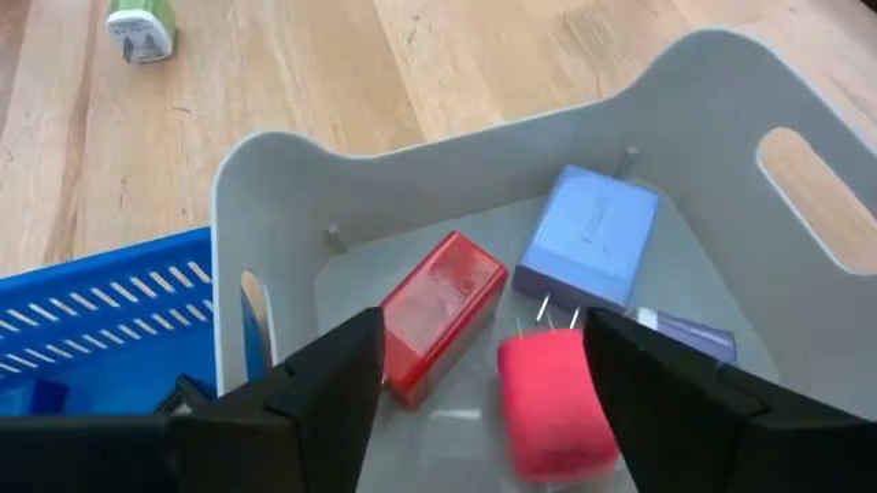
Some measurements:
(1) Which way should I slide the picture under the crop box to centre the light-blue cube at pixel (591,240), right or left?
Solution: Left
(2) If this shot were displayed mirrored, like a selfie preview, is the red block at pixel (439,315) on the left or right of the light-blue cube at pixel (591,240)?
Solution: Right
